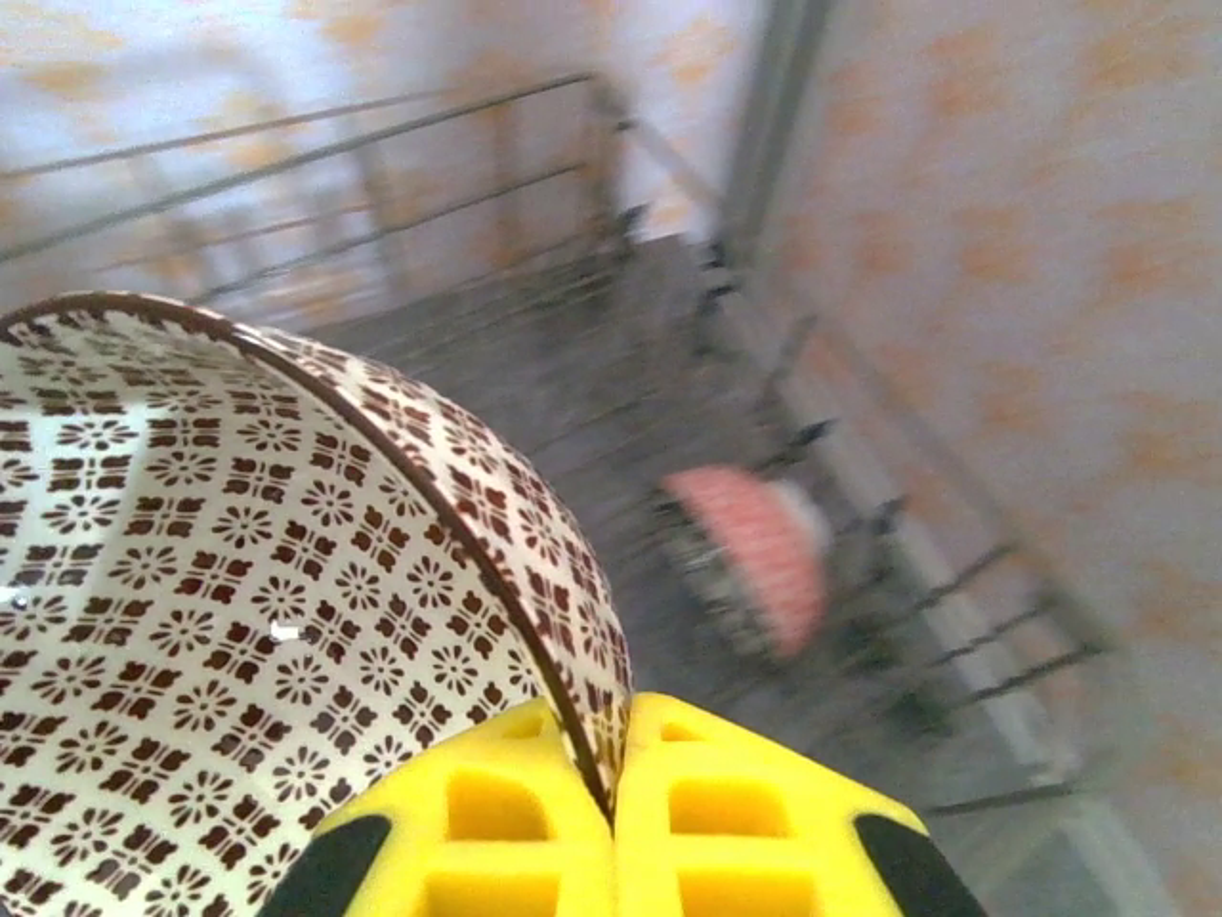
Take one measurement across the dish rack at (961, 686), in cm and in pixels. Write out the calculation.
Actual span ~ 62.3 cm
Edge pixels: (206, 134), (1137, 694)
Span in the image = sqrt((1137 - 206)**2 + (694 - 134)**2) = 1086 px
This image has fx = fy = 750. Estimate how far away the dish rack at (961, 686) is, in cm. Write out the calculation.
Depth = focal length * actual span / span in the image = 750 * 62.3 / 1086 = 43.0 cm
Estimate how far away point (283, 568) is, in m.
0.14
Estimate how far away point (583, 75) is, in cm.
48.0
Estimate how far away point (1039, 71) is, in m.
0.36
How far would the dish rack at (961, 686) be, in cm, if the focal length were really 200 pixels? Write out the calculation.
Depth = focal length * actual span / span in the image = 200 * 62.3 / 1086 = 11.5 cm
